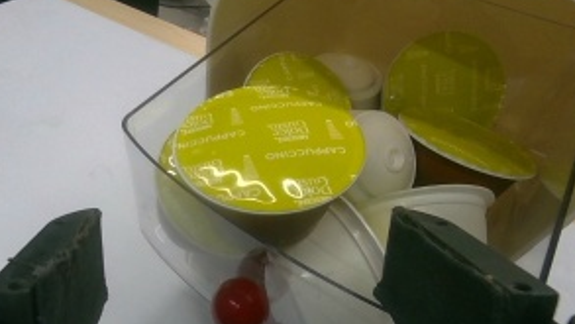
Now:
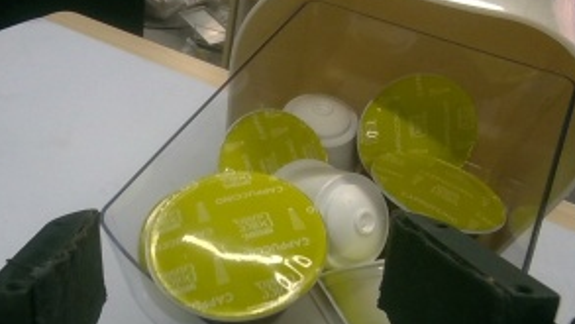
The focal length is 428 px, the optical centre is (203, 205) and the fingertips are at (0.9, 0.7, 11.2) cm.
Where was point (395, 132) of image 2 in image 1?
[421, 88]
